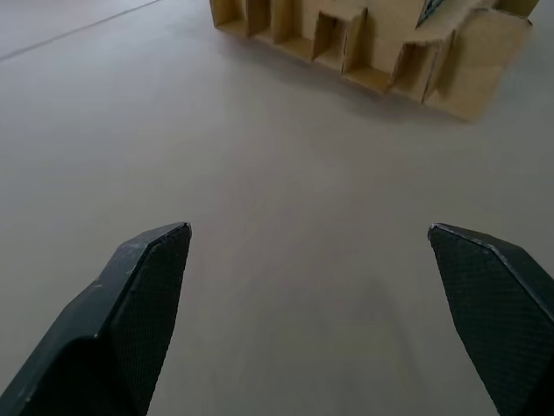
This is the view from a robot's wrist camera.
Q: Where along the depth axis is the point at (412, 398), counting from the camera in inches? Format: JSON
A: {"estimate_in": 3.3}
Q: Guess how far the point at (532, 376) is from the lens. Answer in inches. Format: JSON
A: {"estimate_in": 2.4}
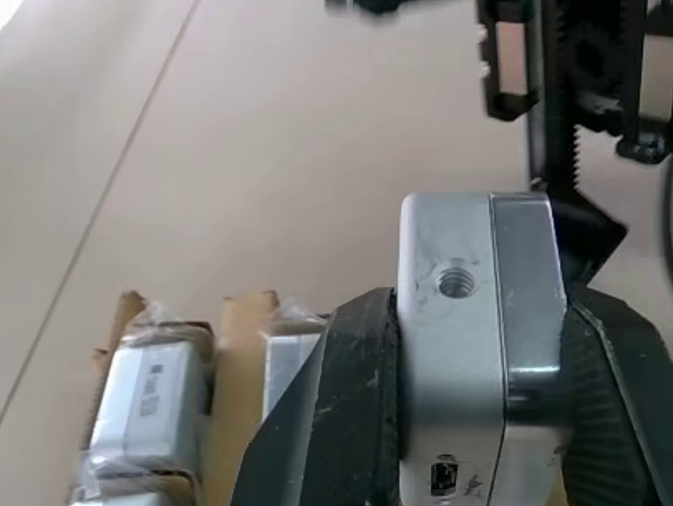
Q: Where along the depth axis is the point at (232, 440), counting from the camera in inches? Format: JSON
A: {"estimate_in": 7.8}
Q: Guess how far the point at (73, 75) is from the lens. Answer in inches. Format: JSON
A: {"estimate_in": 16.0}
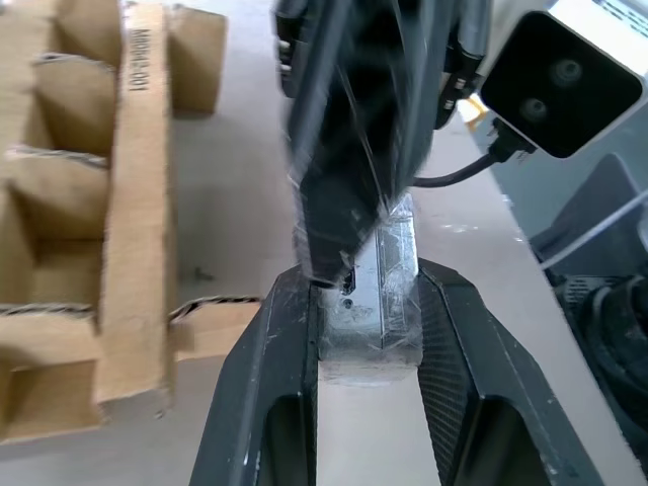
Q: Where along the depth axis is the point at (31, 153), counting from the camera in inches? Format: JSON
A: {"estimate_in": 4.4}
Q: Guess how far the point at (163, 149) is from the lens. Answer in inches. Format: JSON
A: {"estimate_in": 5.4}
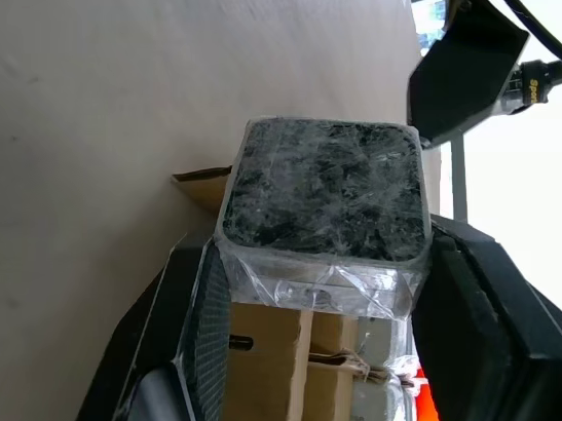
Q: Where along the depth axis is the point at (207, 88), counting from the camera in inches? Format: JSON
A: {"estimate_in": 5.7}
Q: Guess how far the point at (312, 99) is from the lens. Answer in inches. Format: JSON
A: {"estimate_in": 9.1}
